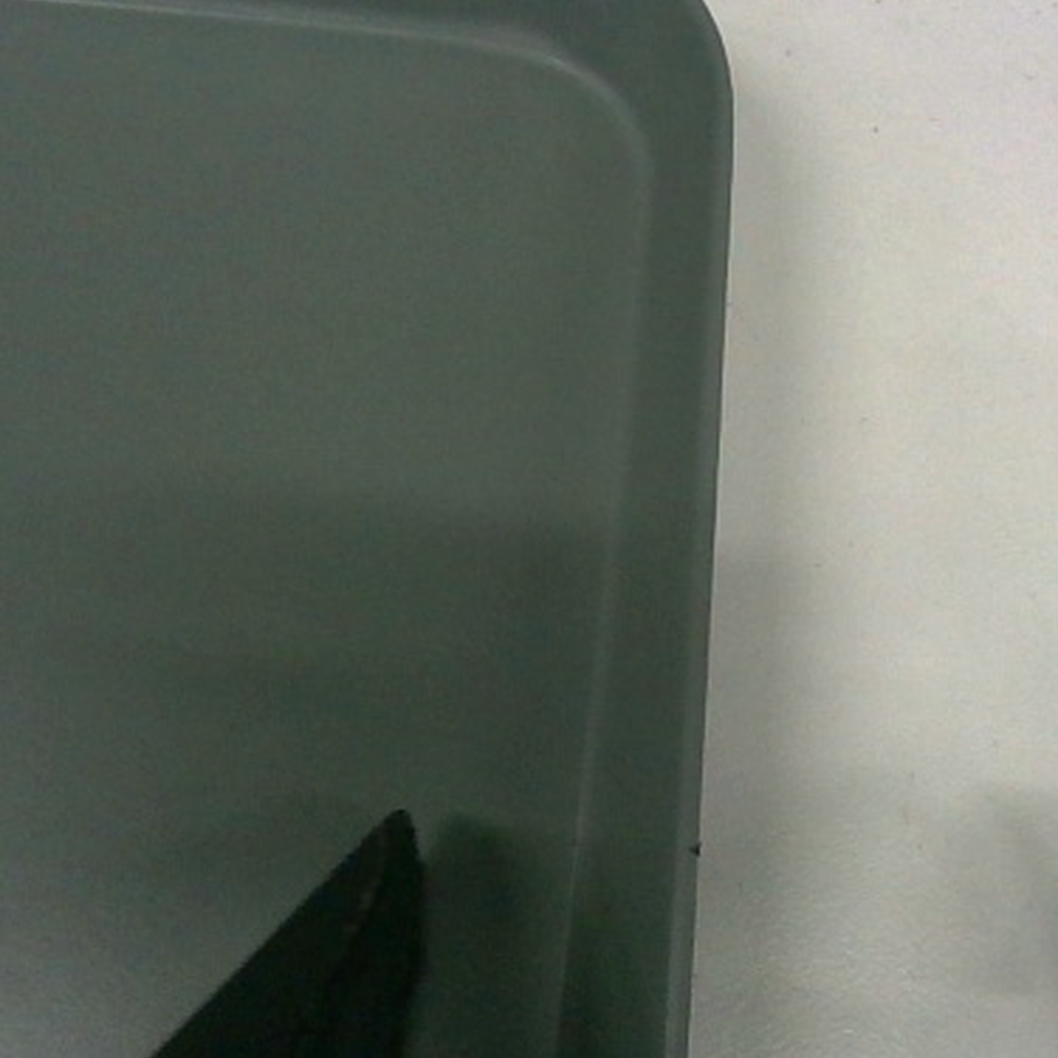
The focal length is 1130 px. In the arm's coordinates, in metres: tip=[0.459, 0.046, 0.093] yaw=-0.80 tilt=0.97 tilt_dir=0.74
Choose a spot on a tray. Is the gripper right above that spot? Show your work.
Tray: pixel (153, 399)
Spot straight below the gripper: (740, 866)
Error right in the picture: about -0.065 m
Error up in the picture: about 0.048 m
Picture right, in the arm's axes = (cos(yaw), sin(yaw)) = (cos(-0.80), sin(-0.80)) = (0.697, -0.717)
Picture up, in the arm's axes = (-sin(yaw), cos(yaw)) = (0.717, 0.697)
Move = error right * picture right + error up * picture up = -0.065 * (0.697, -0.717) + 0.048 * (0.717, 0.697) = (-0.011, 0.080) m
Goal = tip + move = (0.459, 0.046) + (-0.011, 0.080) = (0.448, 0.126) m
Distance to move = sqrt((-0.011)^2 + 0.080^2) = 0.081 m
Lined up (within 0.02 m)? 0.081 >= 0.02, so no
